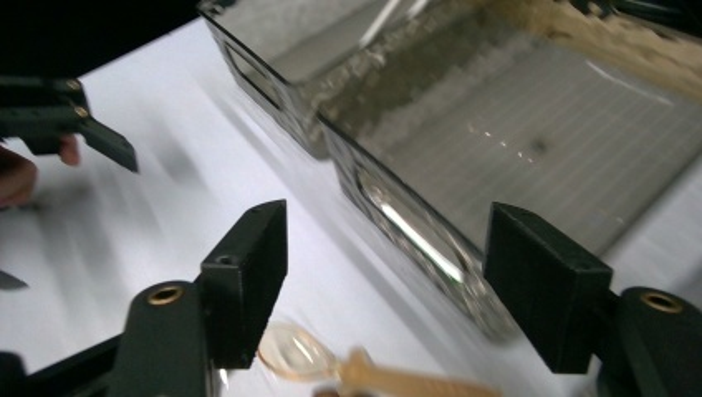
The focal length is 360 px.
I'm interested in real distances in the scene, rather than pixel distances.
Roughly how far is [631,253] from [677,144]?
9.6 cm

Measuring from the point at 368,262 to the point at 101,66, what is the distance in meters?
0.442

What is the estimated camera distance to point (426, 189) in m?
0.254

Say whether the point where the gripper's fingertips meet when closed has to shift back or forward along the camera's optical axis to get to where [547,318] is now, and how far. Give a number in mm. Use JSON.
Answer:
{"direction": "back", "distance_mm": 38}

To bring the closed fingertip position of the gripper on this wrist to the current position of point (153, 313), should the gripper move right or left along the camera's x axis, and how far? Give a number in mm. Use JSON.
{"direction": "left", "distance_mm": 42}

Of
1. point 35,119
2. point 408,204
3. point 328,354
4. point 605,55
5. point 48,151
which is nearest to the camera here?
point 408,204

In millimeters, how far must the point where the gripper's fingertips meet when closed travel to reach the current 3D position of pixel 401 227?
91

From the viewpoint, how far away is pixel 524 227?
83 mm

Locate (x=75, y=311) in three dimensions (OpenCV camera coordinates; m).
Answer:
(-0.189, 0.078, 0.245)

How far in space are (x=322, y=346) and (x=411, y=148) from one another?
6.15 inches

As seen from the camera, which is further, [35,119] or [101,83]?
[101,83]

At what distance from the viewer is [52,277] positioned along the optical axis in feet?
0.865

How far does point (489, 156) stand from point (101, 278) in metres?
0.293

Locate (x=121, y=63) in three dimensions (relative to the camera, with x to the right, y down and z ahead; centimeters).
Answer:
(-26.7, -15.7, 41.6)

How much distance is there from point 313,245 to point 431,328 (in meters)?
0.091

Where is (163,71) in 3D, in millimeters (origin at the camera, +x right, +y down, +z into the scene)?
(-206, -139, 392)

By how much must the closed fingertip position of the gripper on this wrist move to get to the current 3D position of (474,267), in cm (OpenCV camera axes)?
(4.3, 2.2, 3.9)

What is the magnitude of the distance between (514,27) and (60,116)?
1.096 ft

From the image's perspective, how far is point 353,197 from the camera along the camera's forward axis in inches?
9.74

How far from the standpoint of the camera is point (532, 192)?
0.785ft

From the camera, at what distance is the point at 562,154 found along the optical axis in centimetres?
25.2

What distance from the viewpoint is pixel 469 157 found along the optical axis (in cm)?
26.3

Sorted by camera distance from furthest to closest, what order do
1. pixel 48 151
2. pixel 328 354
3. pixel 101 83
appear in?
1. pixel 101 83
2. pixel 48 151
3. pixel 328 354

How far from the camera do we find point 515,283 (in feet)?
0.282

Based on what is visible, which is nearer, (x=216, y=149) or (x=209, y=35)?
(x=216, y=149)

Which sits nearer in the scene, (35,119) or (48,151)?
(35,119)

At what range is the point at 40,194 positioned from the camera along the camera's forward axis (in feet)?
1.031
